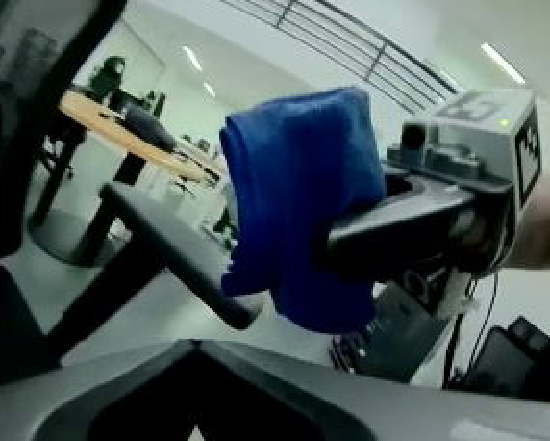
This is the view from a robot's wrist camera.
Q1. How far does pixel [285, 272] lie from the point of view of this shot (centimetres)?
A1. 16.4

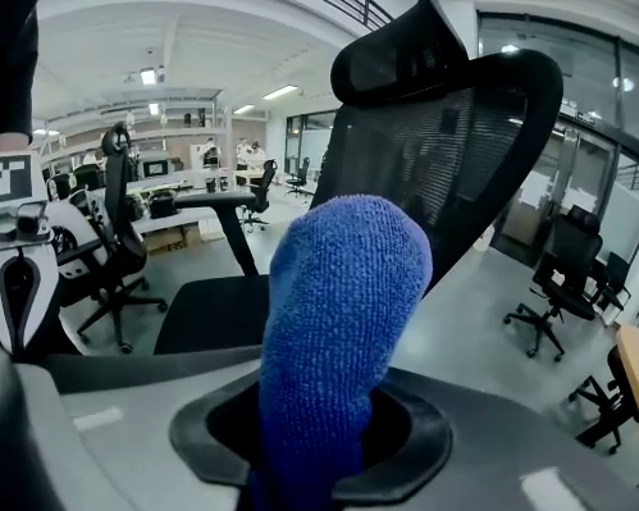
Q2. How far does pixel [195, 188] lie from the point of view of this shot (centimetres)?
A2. 540.5

